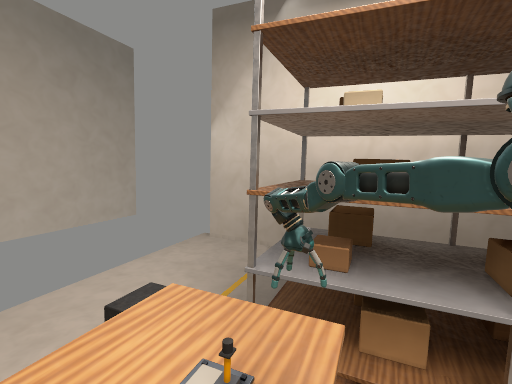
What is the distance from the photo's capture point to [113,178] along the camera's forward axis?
6.362 metres

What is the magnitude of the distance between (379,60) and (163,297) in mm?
2333

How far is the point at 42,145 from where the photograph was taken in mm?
4969

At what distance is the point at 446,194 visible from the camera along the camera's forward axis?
15.84 inches

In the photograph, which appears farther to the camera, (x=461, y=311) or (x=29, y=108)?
(x=29, y=108)

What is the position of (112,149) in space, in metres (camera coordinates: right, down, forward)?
(-3.234, -0.958, 6.286)

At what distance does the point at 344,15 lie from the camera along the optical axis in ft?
5.258

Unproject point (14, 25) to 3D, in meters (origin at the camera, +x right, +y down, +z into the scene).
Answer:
(-3.875, -2.672, 4.475)

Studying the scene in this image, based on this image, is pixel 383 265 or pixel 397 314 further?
pixel 383 265

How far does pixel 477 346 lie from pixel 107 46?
756.3cm

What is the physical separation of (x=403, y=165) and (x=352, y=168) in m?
0.107

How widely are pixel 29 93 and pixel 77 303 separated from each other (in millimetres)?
4024

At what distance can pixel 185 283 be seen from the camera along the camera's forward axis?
320.0cm

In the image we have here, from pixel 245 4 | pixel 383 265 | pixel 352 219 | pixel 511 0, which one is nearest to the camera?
pixel 511 0

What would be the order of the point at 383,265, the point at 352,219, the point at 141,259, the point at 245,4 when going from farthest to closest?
the point at 245,4 > the point at 141,259 > the point at 352,219 > the point at 383,265

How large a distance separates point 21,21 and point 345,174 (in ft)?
20.638

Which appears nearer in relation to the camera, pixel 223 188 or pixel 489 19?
pixel 489 19

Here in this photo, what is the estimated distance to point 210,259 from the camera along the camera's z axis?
13.133 ft

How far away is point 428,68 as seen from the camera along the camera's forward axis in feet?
7.942

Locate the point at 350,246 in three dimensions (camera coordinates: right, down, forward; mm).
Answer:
(677, 390, 1997)

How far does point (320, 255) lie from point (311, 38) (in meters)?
1.510

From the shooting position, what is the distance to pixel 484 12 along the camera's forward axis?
1.529 metres

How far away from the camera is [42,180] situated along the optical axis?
5.008 metres
